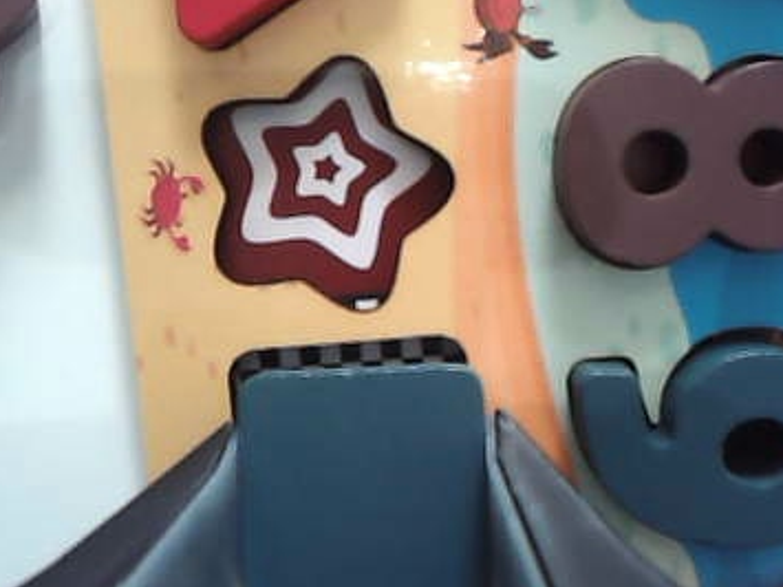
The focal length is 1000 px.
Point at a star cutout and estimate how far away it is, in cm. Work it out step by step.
Position in the image: (334, 204)
Edge pixels: (217, 240), (432, 150)
Size in the image = √((432 − 217)² + (240 − 150)²) = 233 px
Actual size ≈ 3.1 cm
Distance = focal length × actual size ÷ size in the image = 1000 × 3.1 ÷ 233 = 13.3 cm
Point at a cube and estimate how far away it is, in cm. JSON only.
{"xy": [365, 488], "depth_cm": 12.0}
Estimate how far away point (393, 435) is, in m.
0.12
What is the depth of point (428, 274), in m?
0.13
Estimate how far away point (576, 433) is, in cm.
13.4
